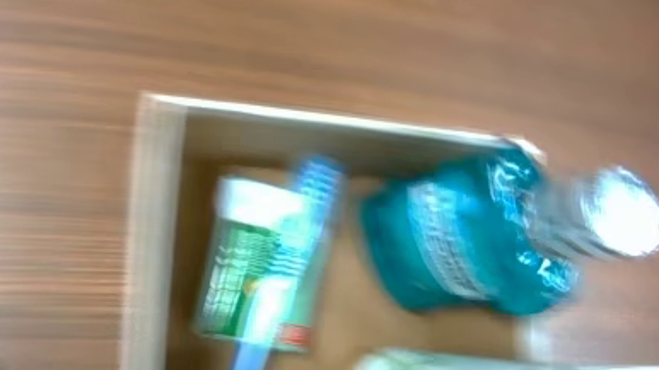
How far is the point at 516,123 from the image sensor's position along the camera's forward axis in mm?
421

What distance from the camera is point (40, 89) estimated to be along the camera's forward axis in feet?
0.98

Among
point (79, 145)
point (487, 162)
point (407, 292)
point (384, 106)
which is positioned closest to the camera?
point (487, 162)

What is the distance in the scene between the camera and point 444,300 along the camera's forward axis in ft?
1.01

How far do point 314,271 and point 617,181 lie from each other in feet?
0.60

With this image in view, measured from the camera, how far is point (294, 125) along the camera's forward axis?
249 millimetres

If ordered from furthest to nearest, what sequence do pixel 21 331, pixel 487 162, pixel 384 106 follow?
1. pixel 384 106
2. pixel 21 331
3. pixel 487 162

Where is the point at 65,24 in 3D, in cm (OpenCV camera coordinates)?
(-15.3, -9.3, 31.2)

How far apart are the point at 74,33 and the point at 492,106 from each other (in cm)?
28.5

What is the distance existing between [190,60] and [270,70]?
51 millimetres

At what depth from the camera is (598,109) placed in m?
0.45

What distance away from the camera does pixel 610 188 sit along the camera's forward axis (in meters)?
0.20

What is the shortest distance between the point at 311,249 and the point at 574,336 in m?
0.20

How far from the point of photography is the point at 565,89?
1.458 feet

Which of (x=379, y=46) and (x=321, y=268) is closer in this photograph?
(x=321, y=268)

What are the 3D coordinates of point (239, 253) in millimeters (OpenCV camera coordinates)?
(-49, 37, 297)

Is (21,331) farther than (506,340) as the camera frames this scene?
No

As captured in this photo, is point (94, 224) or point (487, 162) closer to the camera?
point (487, 162)

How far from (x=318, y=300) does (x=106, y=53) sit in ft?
0.64

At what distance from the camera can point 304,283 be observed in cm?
31.3

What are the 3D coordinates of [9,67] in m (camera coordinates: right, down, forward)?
(-0.178, -0.066, 0.295)

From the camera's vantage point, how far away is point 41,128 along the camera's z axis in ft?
0.97

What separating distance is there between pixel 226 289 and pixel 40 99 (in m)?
0.15
